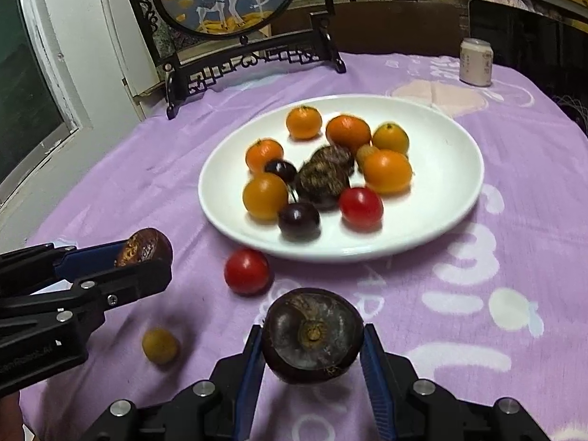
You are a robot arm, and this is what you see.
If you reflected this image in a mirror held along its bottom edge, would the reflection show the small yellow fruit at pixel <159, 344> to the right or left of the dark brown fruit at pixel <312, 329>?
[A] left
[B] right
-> A
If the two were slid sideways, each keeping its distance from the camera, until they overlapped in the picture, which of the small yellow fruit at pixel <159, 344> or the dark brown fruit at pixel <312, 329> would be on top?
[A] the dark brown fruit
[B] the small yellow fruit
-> A
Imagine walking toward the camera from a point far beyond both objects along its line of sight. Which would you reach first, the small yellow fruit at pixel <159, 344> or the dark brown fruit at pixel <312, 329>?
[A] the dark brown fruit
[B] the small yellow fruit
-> B
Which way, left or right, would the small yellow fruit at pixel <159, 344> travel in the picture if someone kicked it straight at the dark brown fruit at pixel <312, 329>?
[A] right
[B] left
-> A
